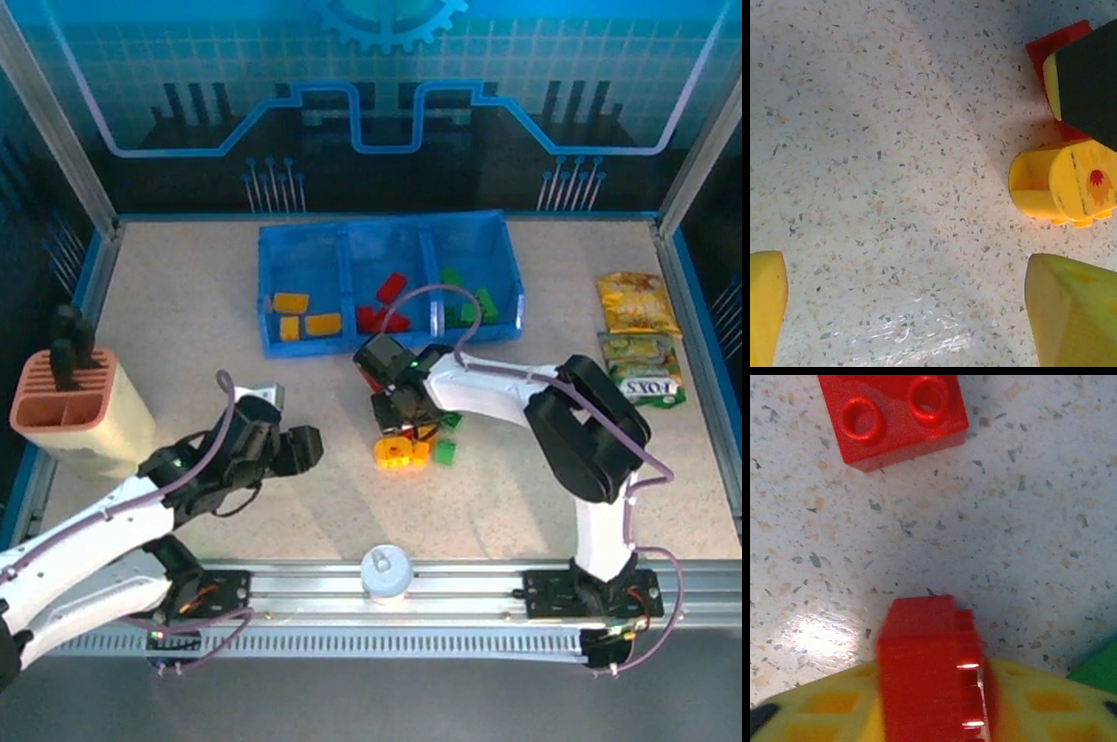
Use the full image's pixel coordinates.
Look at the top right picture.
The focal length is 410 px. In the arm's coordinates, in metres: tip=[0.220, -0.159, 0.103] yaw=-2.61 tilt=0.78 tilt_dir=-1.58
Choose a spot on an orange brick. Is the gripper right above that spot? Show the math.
Orange brick: pixel (1085, 183)
Spot straight below the gripper: (808, 239)
Gap right in the picture ≈ 0.132 m
Gap up in the picture ≈ 0.027 m
Picture right, in the arm's axes = (cos(yaw), sin(yaw)) = (cos(-2.61), sin(-2.61)) = (-0.862, -0.507)
Picture up, in the arm's axes = (-sin(yaw), cos(yaw)) = (0.507, -0.862)
Move = gap right · picture right + gap up · picture up = 0.132 · (-0.862, -0.507) + 0.027 · (0.507, -0.862) = (-0.100, -0.090) m
New position = tip + move = (0.220, -0.159) + (-0.100, -0.090) = (0.120, -0.249) m
Distance to move = √((-0.100)² + (-0.090)²) = 0.135 m
Lined up (within 0.02 m)? 0.135 ≥ 0.02, so no
